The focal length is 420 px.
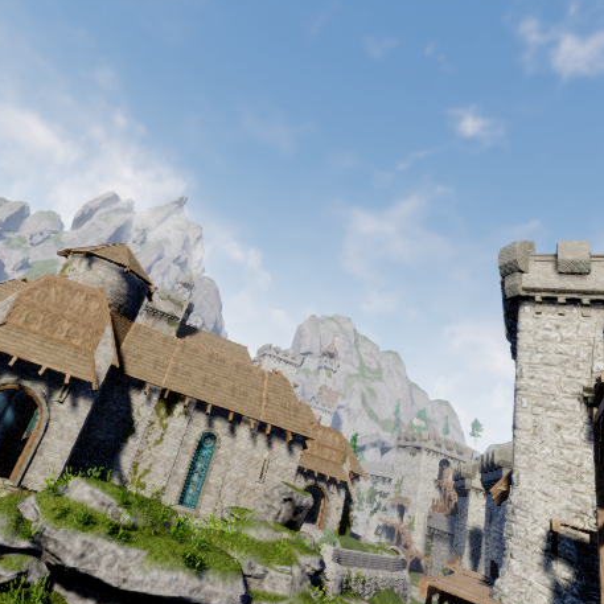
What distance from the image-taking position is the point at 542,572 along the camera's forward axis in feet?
61.6

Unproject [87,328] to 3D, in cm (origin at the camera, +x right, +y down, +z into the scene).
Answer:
(-1078, 127, 2051)

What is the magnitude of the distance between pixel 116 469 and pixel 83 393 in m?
4.90

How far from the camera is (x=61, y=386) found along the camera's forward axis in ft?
64.1

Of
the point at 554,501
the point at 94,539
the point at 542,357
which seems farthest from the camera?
the point at 542,357

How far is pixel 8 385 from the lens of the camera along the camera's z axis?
740 inches

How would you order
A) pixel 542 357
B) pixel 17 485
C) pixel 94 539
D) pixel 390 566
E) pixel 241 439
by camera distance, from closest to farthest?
pixel 94 539
pixel 17 485
pixel 542 357
pixel 241 439
pixel 390 566

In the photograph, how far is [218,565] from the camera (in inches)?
614

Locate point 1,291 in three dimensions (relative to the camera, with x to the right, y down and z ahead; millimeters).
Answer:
(-17220, -625, 22834)

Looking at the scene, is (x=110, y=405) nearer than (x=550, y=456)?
No

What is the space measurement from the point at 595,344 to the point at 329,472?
95.7ft

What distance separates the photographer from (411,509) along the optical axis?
282 ft

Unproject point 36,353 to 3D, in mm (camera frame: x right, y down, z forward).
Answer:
(-12424, 2353, 19004)

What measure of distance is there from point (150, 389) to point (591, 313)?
23.3 m

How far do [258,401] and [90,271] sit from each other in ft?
41.8

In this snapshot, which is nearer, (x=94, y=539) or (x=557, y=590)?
(x=94, y=539)

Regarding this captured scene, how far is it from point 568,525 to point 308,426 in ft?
42.5

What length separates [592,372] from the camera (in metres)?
21.4

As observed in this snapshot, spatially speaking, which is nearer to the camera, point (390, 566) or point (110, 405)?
point (110, 405)

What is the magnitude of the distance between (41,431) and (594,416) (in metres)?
21.3

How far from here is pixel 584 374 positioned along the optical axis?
2160cm

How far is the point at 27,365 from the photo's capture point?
1922 cm

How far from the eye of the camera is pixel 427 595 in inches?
705
